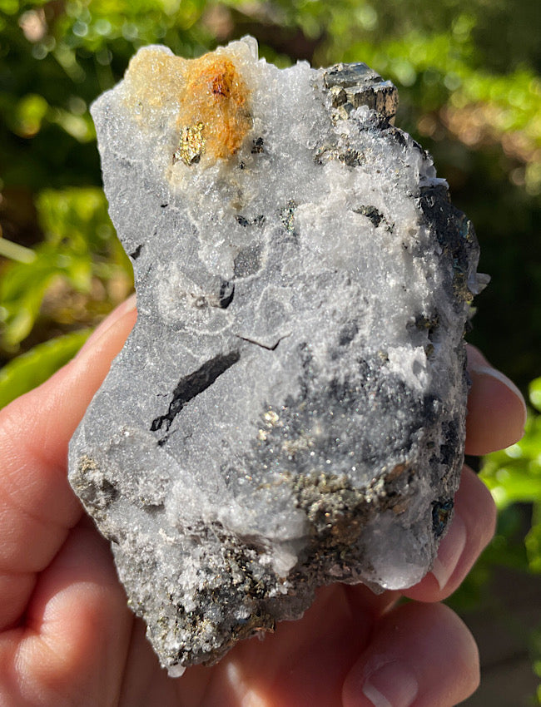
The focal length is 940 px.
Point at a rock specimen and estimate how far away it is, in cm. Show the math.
Location: (275, 347)
Edge pixels: (255, 42), (265, 626)
Apparent size = sqrt((265 - 255)^2 + (626 - 42)^2) = 584 px
Physical size: about 7.8 cm
Depth = focal length * physical size / apparent size = 940 * 7.8 / 584 = 12.6 cm
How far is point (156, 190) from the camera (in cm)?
13.2
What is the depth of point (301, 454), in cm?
11.6
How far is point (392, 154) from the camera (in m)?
0.126
